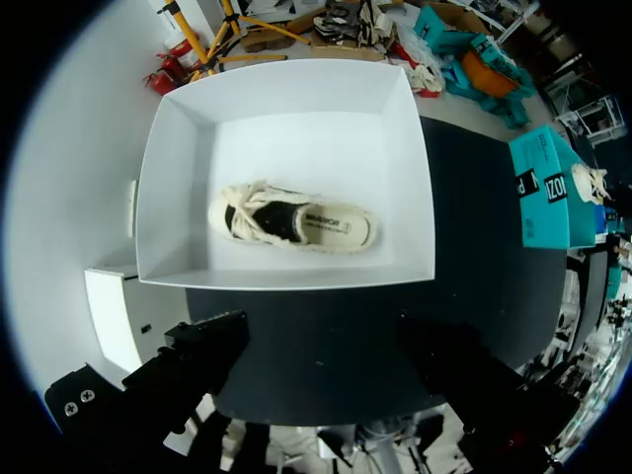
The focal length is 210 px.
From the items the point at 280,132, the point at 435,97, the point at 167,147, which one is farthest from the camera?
the point at 435,97

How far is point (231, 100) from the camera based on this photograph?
0.273m

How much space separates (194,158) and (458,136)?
0.557 m

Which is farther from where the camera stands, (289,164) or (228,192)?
(289,164)

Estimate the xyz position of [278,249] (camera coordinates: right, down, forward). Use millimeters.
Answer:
(-70, 11, 337)

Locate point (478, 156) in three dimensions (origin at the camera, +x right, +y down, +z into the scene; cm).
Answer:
(35.6, -19.5, 34.5)

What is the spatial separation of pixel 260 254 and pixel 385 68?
352 millimetres

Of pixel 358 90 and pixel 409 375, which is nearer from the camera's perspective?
pixel 358 90

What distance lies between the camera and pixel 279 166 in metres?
0.337

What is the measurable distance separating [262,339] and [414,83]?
1599 mm

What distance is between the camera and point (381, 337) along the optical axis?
0.345m

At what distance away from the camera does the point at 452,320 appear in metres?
0.347

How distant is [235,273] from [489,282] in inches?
20.14

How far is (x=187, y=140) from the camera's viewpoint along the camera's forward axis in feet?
0.976

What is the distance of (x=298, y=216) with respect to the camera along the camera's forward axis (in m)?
0.257

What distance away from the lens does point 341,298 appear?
344 mm

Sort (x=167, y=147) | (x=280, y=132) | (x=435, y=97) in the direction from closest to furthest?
(x=167, y=147) → (x=280, y=132) → (x=435, y=97)

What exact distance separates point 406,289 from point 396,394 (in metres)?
0.250

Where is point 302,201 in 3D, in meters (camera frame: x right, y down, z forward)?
(-0.025, -0.053, 0.267)

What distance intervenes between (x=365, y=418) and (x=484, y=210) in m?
0.536

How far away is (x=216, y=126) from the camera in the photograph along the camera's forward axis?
33.5cm

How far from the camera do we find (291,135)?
1.105 feet
